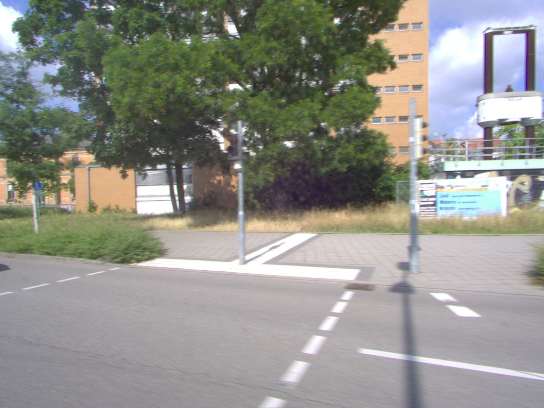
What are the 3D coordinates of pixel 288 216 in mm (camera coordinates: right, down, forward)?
(982, 694, 19466)

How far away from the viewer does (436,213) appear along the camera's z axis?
1334 cm

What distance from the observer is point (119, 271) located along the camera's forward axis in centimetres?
820

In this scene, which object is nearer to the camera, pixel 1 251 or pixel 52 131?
pixel 1 251

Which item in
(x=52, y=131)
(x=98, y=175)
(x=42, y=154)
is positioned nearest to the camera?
(x=42, y=154)

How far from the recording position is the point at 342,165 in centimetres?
1623

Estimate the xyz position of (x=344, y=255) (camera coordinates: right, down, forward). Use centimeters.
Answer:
(198, 136, 908)

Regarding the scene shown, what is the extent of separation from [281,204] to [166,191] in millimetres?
15554

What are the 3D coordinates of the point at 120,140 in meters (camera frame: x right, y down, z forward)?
(-8.57, -3.41, 18.95)

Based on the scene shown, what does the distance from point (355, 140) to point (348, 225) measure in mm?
4917

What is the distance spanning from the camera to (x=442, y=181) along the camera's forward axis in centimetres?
1439

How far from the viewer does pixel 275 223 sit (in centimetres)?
1571

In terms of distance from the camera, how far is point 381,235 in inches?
479

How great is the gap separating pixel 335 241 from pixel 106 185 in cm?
2816

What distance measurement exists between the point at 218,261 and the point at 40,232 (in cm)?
751

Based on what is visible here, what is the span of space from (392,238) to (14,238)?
41.9ft

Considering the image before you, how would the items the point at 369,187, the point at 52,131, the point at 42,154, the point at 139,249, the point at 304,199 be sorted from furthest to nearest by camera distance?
the point at 304,199 > the point at 369,187 > the point at 52,131 > the point at 42,154 > the point at 139,249

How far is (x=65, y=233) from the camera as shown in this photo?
10.3 meters

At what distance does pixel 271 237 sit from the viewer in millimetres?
12848

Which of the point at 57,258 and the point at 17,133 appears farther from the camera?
the point at 17,133

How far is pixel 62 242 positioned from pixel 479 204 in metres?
15.6

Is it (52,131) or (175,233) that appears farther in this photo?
(175,233)

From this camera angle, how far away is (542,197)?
14206 mm
